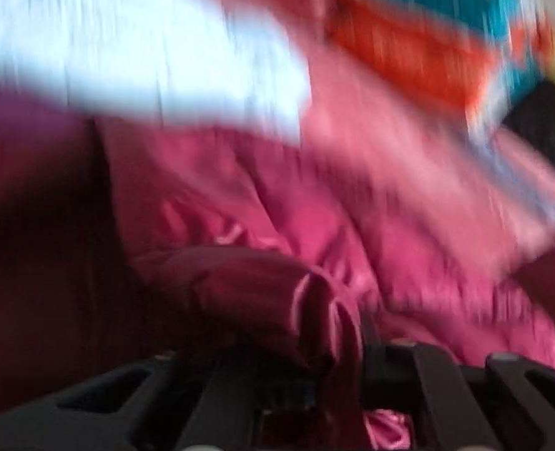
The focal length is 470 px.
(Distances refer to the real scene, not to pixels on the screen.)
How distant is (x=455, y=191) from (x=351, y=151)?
0.306 meters

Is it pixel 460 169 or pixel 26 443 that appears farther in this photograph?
pixel 460 169

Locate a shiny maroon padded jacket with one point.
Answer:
(280,226)

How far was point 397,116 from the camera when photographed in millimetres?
1139

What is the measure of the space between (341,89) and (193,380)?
1045 millimetres

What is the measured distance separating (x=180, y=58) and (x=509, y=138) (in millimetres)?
1143

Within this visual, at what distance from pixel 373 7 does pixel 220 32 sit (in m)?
1.002

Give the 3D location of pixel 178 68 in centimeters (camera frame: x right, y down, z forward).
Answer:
(-9.0, -13.7, 38.9)

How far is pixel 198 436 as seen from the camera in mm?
68

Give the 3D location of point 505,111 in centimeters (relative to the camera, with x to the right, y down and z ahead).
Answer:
(67.3, -34.2, 123.6)

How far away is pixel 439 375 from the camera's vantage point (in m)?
0.082

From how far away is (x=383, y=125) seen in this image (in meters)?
1.015

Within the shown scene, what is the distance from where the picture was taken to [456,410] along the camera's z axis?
2.75 inches

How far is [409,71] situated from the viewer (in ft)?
4.083

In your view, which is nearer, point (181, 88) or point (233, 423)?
point (233, 423)

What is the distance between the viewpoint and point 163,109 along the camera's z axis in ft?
1.287

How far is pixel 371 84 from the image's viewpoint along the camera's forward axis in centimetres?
127.9

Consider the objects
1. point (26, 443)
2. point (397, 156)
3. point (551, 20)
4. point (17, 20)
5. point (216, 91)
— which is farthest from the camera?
point (551, 20)
